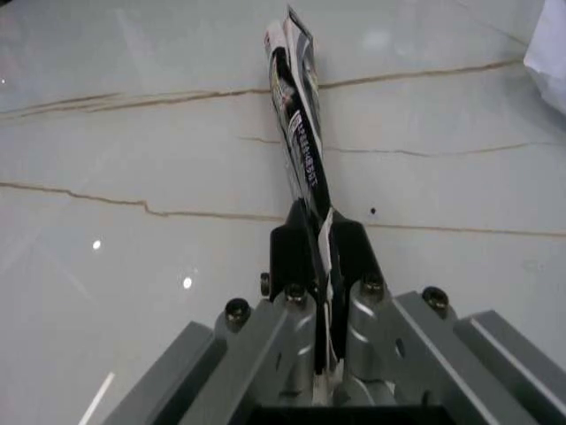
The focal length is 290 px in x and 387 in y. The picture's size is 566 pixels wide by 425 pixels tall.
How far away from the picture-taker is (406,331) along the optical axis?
0.245 feet

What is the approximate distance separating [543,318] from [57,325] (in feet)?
0.719

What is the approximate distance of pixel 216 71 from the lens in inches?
10.11

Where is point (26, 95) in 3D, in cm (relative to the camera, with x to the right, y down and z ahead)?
(-28.9, -10.0, 32.0)

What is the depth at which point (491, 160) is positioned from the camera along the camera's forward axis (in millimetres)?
147

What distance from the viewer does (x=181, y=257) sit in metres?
0.154

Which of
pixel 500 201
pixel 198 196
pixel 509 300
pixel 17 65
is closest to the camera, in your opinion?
pixel 509 300

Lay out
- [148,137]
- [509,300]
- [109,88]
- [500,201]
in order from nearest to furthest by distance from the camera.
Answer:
[509,300], [500,201], [148,137], [109,88]

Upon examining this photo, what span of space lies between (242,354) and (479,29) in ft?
0.809

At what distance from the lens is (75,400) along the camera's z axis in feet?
0.407

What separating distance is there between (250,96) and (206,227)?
0.100m

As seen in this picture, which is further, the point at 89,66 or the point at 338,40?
the point at 89,66

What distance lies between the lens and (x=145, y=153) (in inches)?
8.35

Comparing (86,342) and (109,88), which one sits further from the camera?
(109,88)

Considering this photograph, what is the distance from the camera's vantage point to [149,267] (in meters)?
0.155

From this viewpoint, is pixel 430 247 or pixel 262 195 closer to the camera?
pixel 430 247

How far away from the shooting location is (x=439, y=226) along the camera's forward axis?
0.133m

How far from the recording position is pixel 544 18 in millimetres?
160

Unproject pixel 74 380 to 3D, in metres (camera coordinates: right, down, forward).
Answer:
(-0.095, 0.057, 0.129)

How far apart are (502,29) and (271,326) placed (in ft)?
0.787

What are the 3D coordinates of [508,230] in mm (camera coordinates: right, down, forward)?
(100, 6, 125)

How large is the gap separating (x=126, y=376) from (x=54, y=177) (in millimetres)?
164

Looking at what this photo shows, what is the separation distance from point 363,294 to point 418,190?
75 mm
